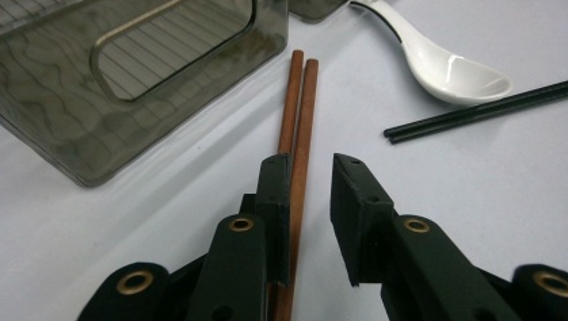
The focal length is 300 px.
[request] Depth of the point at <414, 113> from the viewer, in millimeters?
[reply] Roughly 171 mm.
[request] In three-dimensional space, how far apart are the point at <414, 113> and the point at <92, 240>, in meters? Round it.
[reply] Best guess: 0.18 m.
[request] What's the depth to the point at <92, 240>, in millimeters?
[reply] Maybe 129 mm.
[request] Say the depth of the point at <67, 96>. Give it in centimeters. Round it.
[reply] Estimated at 11 cm.
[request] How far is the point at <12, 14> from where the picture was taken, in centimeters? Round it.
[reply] Depth: 8 cm.
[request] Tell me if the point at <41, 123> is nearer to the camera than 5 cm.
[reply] no
